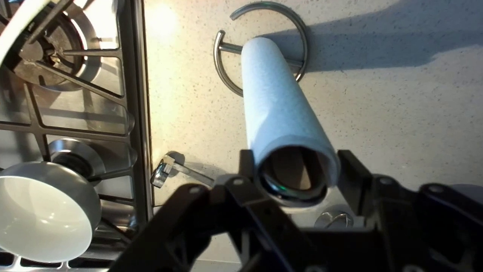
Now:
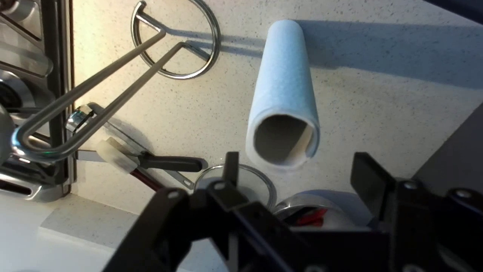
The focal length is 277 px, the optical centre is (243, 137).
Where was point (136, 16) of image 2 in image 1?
[218, 48]
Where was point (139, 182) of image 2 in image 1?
hidden
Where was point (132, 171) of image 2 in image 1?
hidden
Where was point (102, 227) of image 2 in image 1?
out of view
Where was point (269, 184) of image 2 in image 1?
hidden
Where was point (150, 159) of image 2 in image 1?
hidden
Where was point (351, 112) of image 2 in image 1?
[455, 95]
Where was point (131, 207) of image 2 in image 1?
[217, 254]
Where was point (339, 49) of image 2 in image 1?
[439, 31]
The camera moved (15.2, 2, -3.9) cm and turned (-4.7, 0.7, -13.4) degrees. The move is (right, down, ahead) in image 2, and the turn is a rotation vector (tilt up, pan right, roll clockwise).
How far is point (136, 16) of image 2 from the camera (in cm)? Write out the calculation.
In image 1: (218, 48)
Lens distortion: small
With the camera's turn undone = (218, 48) rotated by (4.7, -0.7, 13.4) degrees = (238, 18)
Parallax in x = 238 - 136 = 102 px
Pixels from centre = 238 - 243 = -5 px
Depth = (focal length * move right - pixels from centre * move ahead) / parallax = (277 * 15.2 - (-5) * (-3.9)) / 102 = (4210.4 - 19.5) / 102 = 4190.9 / 102 = 41.1 cm
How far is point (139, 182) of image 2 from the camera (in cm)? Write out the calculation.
In image 1: hidden, so can't triangulate
Estimated depth ≈ 62.1 cm
